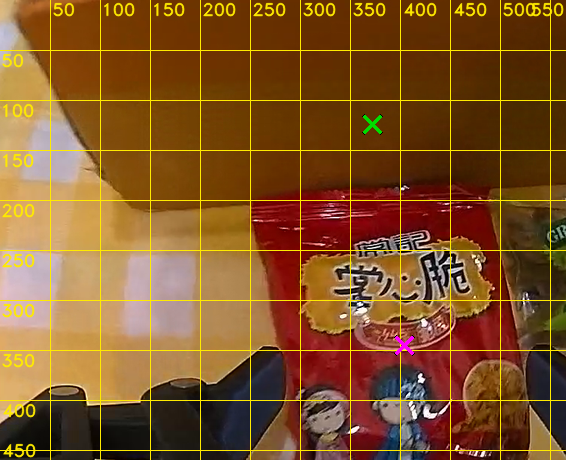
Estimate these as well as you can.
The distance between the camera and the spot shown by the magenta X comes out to 0.175 metres.
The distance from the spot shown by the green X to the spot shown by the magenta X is 0.072 metres.
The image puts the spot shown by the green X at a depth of 0.174 metres.
